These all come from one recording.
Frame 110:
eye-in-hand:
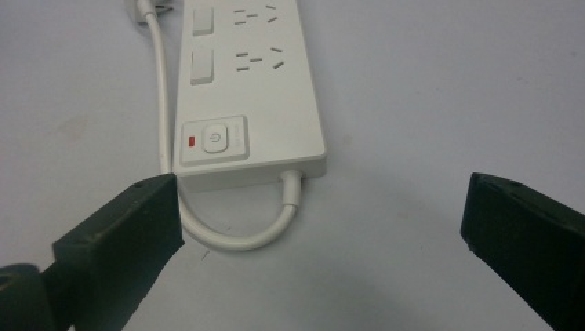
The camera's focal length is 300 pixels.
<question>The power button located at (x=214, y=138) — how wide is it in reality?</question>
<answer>Approx. 0.6 inches.</answer>
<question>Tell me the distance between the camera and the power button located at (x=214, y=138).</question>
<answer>Approx. 6.6 inches.</answer>
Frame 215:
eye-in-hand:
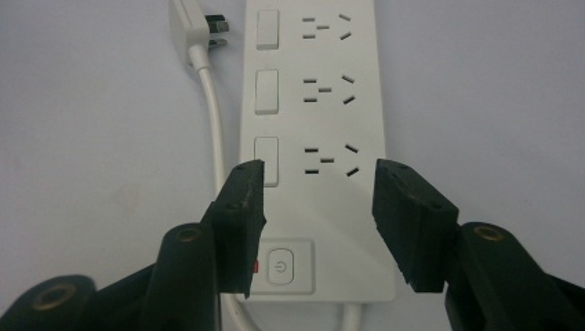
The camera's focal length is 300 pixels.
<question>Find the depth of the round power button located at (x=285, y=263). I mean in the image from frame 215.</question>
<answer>Approx. 6.3 inches.</answer>
